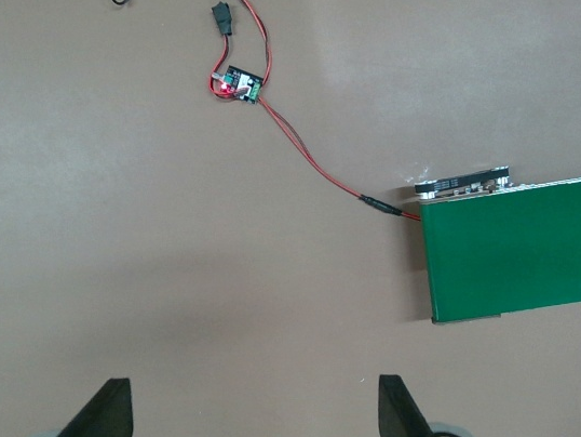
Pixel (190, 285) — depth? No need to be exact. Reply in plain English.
Pixel (190, 285) appears at a camera distance of 596mm.

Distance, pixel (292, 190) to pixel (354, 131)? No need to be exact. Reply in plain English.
Pixel (292, 190) and pixel (354, 131) sit about 115mm from each other.

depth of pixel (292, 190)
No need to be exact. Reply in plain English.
The distance from the camera to pixel (292, 190) is 574mm.

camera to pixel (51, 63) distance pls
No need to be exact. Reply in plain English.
Seen from the camera, pixel (51, 63) lies at a depth of 562mm.

